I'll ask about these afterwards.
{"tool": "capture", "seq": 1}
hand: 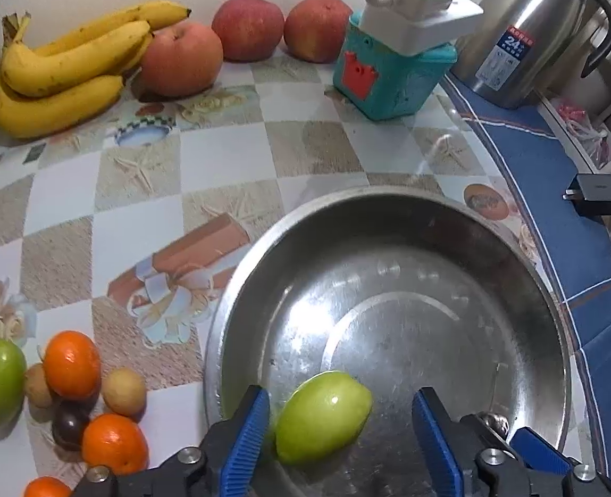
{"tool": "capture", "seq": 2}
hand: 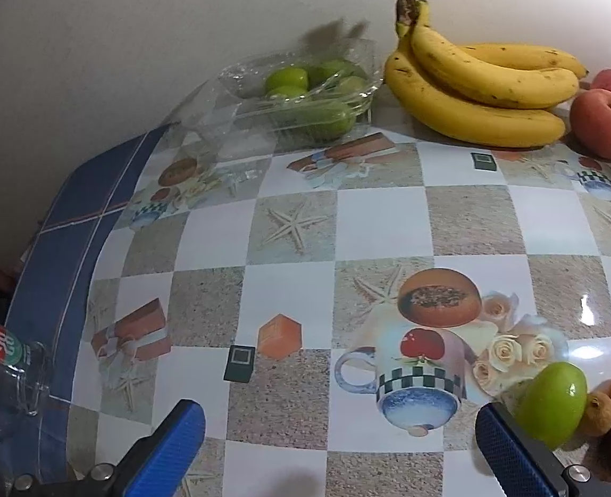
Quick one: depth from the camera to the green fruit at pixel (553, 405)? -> Approx. 0.110 metres
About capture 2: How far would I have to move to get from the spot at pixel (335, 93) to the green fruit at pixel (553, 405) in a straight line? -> Approx. 0.268 metres
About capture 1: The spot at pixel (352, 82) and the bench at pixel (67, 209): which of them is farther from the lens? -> The spot at pixel (352, 82)
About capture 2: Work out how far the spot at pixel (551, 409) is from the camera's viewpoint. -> Approx. 0.109 metres
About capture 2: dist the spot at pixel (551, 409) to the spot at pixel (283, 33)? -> Approx. 0.420 metres
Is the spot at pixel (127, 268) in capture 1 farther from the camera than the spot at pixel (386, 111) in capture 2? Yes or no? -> No
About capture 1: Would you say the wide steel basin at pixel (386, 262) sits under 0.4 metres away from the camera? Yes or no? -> Yes
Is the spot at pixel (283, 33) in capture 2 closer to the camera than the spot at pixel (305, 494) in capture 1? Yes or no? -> No
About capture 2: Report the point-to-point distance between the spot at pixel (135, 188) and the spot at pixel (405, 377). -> Approx. 0.357 metres
